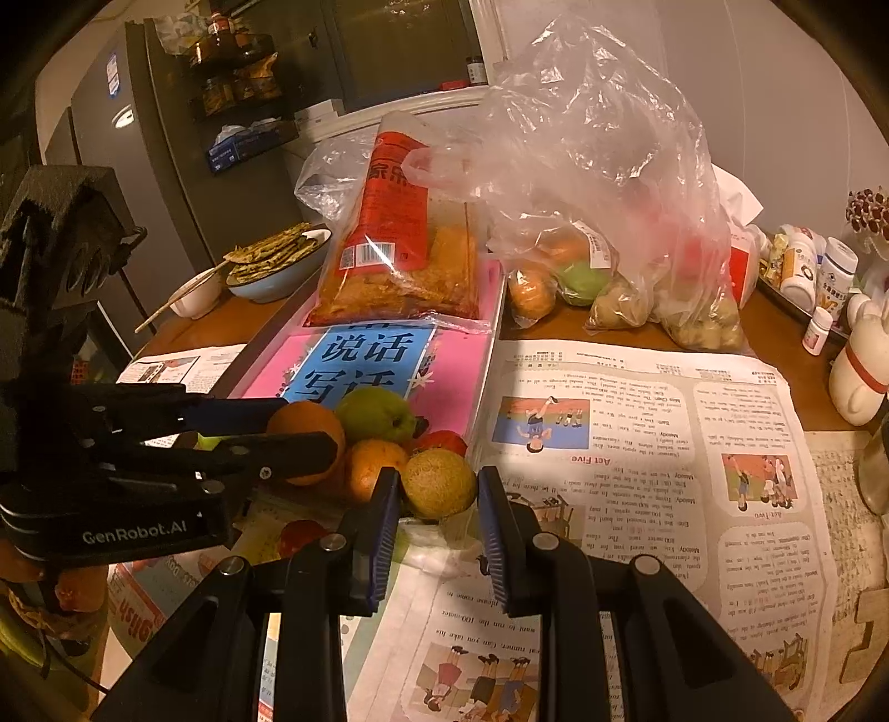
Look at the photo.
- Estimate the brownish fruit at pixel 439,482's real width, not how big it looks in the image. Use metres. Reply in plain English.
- Edge to edge, the brownish fruit at pixel 439,482 spans 0.024m.
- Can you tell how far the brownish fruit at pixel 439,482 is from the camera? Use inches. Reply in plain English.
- The z-distance from the camera to the brownish fruit at pixel 439,482 is 4.2in.
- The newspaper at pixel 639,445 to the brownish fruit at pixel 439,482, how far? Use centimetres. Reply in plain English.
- The real-world distance between the newspaper at pixel 639,445 and the brownish fruit at pixel 439,482 is approximately 14.5cm.
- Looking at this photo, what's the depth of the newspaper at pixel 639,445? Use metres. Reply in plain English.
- From the lens, the newspaper at pixel 639,445 is about 0.184m away.
